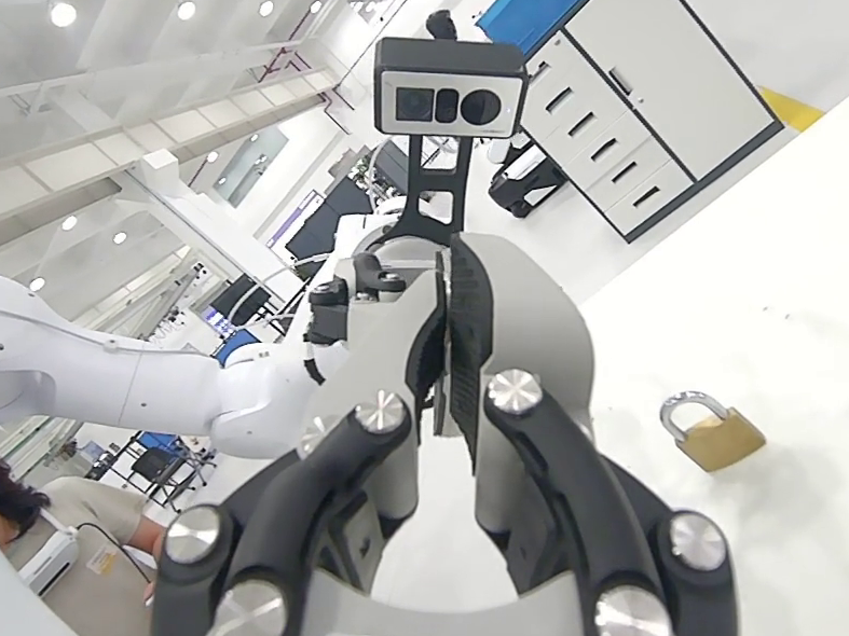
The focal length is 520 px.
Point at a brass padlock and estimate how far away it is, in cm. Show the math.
Pixel: (728, 437)
Endpoints: (686, 454), (727, 408)
Span in the image = sqrt((727 - 686)**2 + (454 - 408)**2) = 62 px
Physical span ~ 4.1 cm
Depth = focal length * physical span / span in the image = 520 * 4.1 / 62 = 34.4 cm
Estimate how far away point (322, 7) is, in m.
5.770
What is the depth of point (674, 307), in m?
0.492
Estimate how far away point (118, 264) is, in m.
5.468
